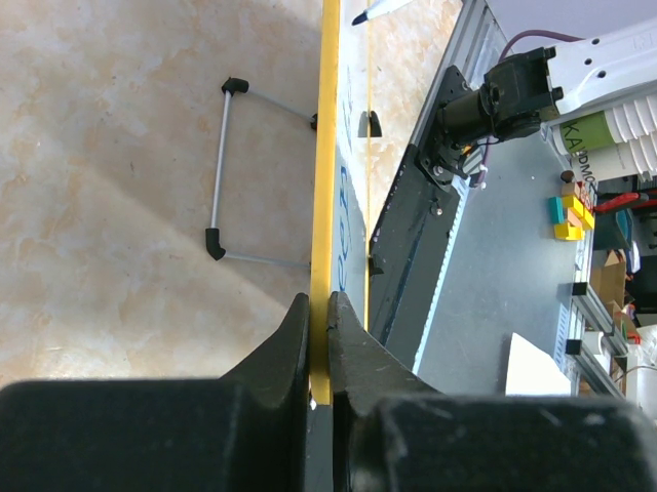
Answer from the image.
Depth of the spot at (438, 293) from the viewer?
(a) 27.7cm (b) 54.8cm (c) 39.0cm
(b)
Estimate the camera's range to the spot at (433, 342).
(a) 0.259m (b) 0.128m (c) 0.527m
(c)
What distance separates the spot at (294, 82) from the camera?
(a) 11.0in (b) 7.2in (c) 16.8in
(c)
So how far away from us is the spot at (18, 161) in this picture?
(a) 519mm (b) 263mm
(b)
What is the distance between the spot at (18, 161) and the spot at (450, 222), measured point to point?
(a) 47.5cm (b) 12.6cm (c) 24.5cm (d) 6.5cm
(a)
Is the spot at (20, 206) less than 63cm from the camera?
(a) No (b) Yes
(b)
